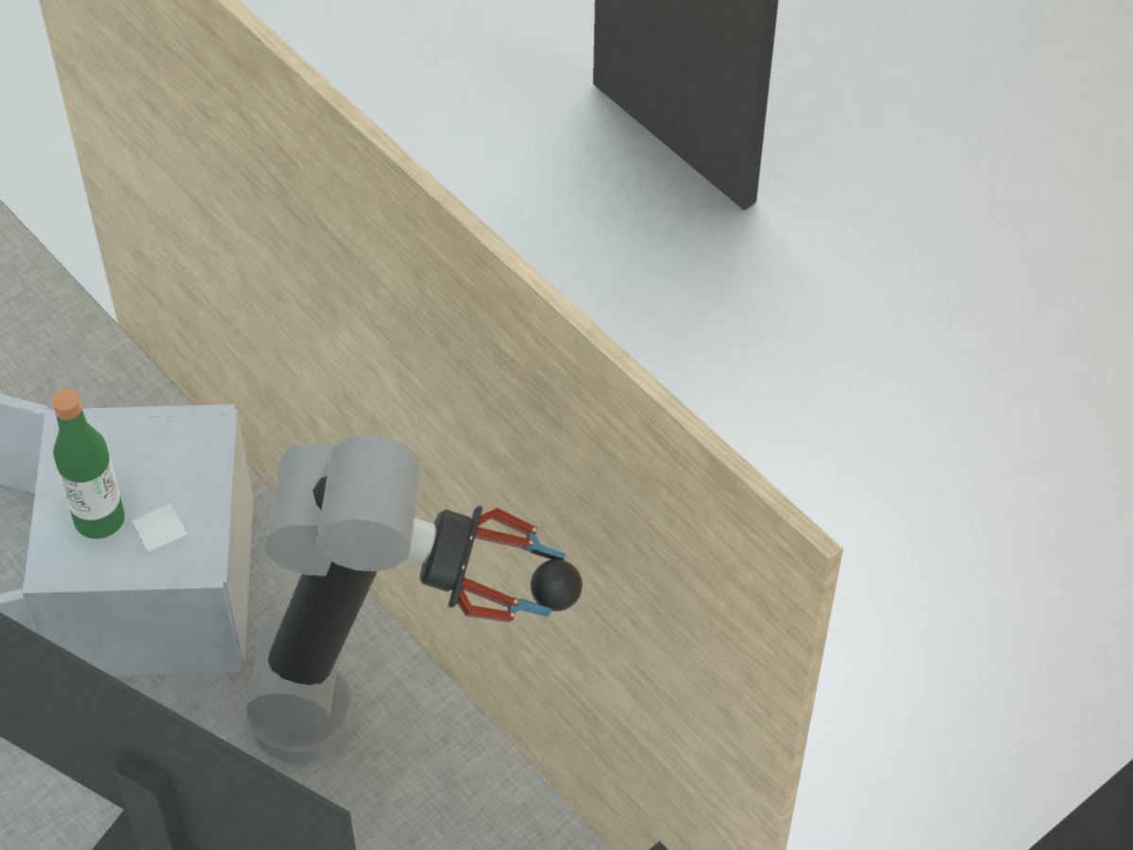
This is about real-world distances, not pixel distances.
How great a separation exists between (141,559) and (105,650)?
150 mm

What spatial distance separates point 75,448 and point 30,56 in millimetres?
1922

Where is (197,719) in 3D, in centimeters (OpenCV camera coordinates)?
(-44.4, 35.4, 272.7)

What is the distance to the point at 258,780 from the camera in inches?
88.19

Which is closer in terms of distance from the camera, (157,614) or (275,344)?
(157,614)

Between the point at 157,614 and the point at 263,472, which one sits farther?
the point at 263,472

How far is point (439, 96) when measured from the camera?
4.189 metres

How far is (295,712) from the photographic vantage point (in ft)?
8.571

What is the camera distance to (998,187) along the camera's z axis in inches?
159.94

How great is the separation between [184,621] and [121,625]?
75 millimetres

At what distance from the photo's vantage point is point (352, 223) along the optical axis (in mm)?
2766

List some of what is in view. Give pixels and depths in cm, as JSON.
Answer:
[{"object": "bottle", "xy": [85, 470], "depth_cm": 254.2}, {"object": "ball", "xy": [556, 585], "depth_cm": 242.4}]

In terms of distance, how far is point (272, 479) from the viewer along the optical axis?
11.872 feet

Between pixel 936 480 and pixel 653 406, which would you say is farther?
pixel 936 480

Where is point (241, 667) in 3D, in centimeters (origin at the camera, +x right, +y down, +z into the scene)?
(-39.8, 29.6, 276.7)

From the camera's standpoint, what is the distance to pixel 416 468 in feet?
7.748

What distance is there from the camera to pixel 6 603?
259.9 cm

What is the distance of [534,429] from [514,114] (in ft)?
5.273
